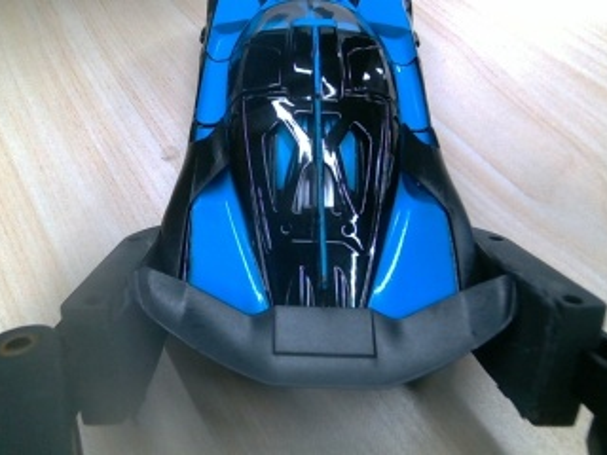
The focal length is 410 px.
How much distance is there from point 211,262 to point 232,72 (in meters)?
0.059

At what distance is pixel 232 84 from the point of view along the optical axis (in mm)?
106

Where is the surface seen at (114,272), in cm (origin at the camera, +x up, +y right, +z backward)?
(-0.8, -3.3, -6.9)

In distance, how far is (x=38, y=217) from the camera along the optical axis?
11.5 centimetres

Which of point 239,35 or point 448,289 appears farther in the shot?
point 239,35

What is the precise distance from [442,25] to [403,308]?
13.7 centimetres

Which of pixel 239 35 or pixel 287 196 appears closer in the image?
pixel 287 196

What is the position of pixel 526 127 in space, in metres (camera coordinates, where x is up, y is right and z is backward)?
(0.033, 0.074, -0.142)

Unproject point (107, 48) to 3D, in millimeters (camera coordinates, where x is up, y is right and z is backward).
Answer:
(70, -76, -154)

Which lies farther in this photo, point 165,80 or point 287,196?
point 165,80

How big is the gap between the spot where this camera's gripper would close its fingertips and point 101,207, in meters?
0.062

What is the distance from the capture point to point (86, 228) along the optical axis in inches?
4.49

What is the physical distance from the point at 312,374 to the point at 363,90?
0.219ft

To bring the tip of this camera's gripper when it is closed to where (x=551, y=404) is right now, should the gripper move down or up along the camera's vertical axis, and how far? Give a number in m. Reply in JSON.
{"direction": "down", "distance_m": 0.022}

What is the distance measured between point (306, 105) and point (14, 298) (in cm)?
9.0

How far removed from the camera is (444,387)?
3.87 inches

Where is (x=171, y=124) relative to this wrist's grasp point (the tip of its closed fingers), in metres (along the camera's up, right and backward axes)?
(0.041, -0.045, -0.023)

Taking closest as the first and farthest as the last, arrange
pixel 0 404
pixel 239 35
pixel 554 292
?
pixel 0 404, pixel 554 292, pixel 239 35

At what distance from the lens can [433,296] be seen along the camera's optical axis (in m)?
0.072

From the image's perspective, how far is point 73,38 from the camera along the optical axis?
157 mm

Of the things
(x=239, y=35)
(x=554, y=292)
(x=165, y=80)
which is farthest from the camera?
(x=165, y=80)

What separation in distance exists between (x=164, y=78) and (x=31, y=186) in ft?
0.195

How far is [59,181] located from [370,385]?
109 millimetres

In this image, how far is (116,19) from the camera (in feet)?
0.537

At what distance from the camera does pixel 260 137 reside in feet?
0.308

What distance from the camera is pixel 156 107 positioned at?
0.139 metres

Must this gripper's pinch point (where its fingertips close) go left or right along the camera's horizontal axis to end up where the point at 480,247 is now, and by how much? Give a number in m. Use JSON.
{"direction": "right", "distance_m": 0.034}
